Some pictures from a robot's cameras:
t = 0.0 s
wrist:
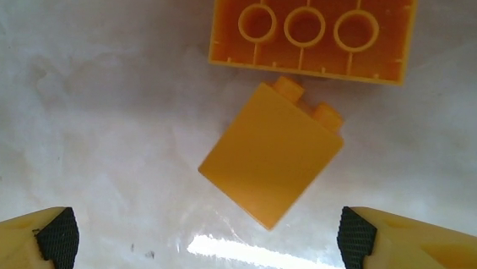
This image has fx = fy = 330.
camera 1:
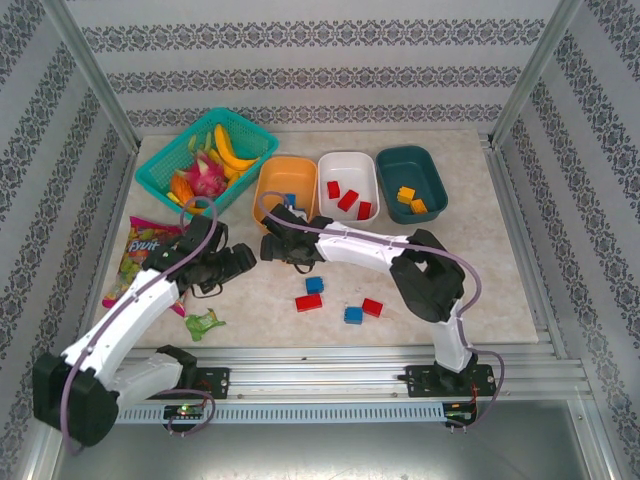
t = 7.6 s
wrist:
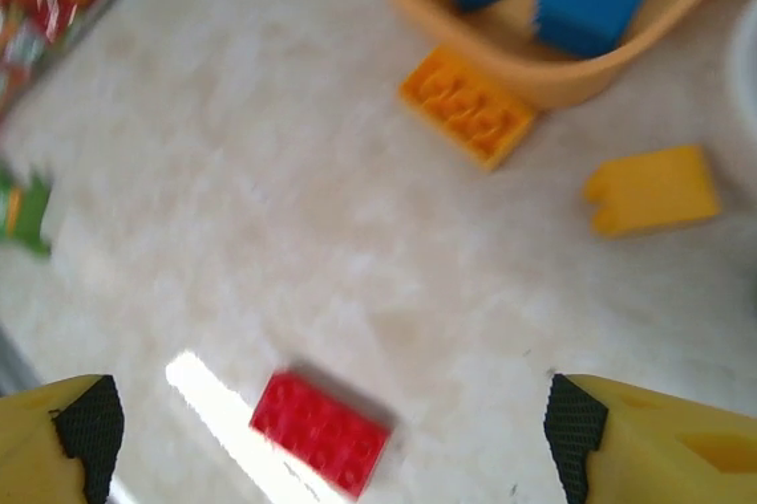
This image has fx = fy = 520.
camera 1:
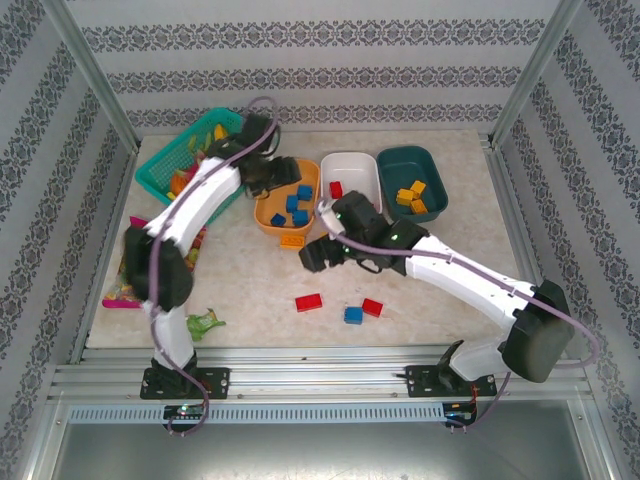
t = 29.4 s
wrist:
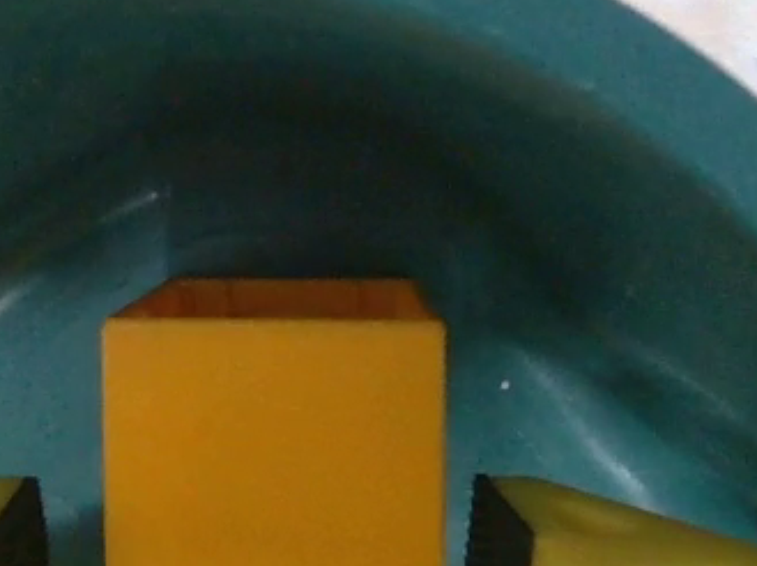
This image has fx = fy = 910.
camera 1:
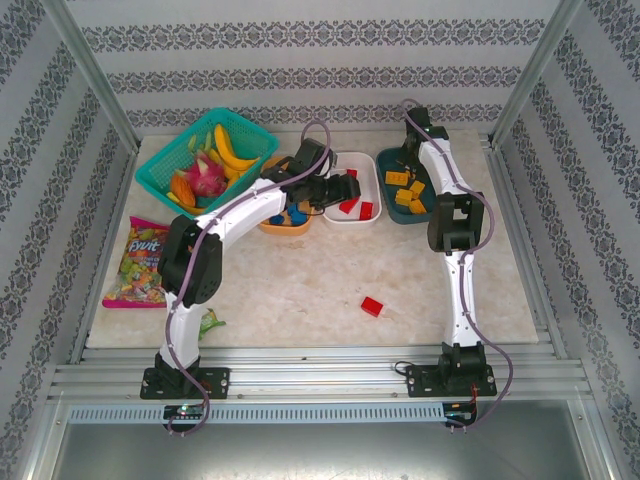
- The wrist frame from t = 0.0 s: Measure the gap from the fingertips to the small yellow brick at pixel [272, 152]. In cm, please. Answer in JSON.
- {"answer_cm": 3.0}
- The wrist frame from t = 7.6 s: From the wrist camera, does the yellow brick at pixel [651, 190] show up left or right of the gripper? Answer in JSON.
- {"answer": "right"}
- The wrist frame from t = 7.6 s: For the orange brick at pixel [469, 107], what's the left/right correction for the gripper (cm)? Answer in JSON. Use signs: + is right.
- {"right_cm": 7.0}
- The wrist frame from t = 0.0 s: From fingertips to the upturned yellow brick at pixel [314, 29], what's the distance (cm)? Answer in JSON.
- {"answer_cm": 7.3}
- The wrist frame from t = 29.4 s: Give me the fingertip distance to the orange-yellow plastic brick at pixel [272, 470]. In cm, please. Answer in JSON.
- {"answer_cm": 1.3}
